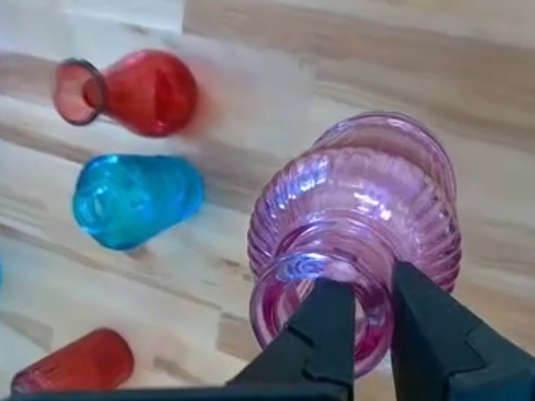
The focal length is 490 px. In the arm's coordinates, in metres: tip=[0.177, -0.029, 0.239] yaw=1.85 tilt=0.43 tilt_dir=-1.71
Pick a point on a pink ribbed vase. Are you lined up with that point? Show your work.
Pink ribbed vase: pixel (357, 225)
Spot straight below the gripper: (481, 166)
Gap right in the picture ≈ -0.005 m
Gap up in the picture ≈ 0.012 m, after correcting for the viewing angle (in raw pixels, the point is below the landing spot)
Picture right, in the arm's axes = (cos(yaw), sin(yaw)) = (cos(1.85), sin(1.85)) = (-0.276, 0.961)
Picture up, in the arm's axes = (-sin(yaw), cos(yaw)) = (-0.961, -0.276)
Move = gap right × picture right + gap up × picture up = -0.005 × (-0.276, 0.961) + 0.012 × (-0.961, -0.276) = (-0.010, -0.008) m
New position = tip + move = (0.177, -0.029) + (-0.010, -0.008) = (0.167, -0.037) m
Length of the move = √((-0.010)² + (-0.008)²) = 0.013 m
Lined up (within 0.02 m)? 0.013 < 0.02, so yes
